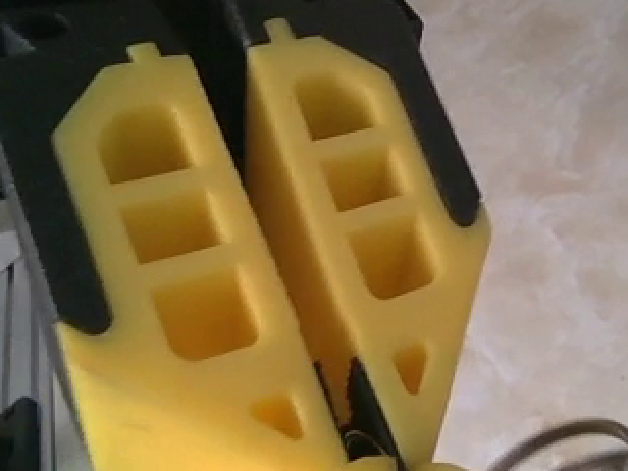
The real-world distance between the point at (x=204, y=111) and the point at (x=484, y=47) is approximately forty-eight centimetres.
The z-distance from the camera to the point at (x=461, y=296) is ten centimetres.
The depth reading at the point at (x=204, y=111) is eleven centimetres.
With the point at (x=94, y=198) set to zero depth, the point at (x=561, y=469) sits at twenty-three centimetres.
